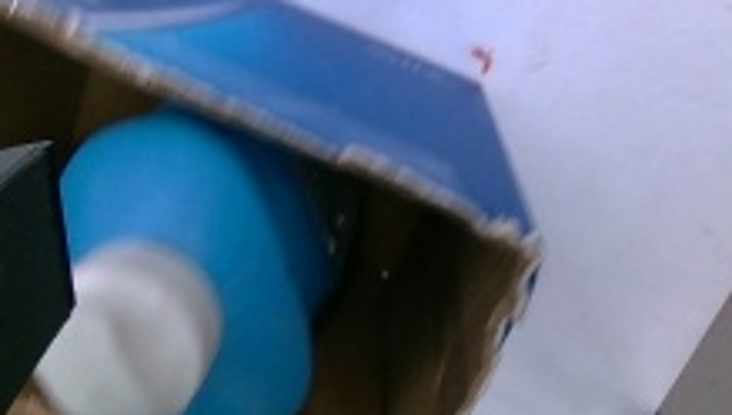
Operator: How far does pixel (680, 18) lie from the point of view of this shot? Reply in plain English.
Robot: Pixel (680, 18) is at a depth of 291 mm.
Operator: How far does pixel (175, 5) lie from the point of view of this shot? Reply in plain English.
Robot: Pixel (175, 5) is at a depth of 199 mm.
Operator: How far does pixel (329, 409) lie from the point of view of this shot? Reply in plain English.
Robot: Pixel (329, 409) is at a depth of 228 mm.
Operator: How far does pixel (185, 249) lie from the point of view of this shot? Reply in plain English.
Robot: Pixel (185, 249) is at a depth of 143 mm.
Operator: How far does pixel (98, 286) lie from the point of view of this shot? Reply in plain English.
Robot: Pixel (98, 286) is at a depth of 129 mm.
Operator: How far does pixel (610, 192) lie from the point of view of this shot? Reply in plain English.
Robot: Pixel (610, 192) is at a depth of 318 mm.
